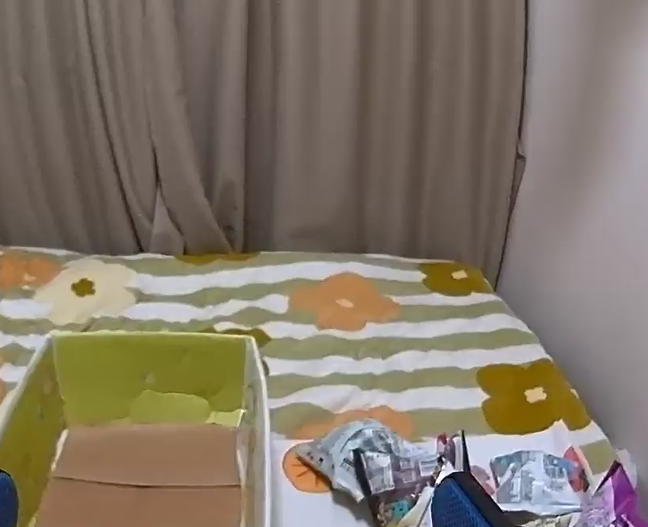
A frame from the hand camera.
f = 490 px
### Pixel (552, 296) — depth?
1.37 meters

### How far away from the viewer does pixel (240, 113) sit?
1.35 meters

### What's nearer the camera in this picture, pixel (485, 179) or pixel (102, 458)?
pixel (102, 458)

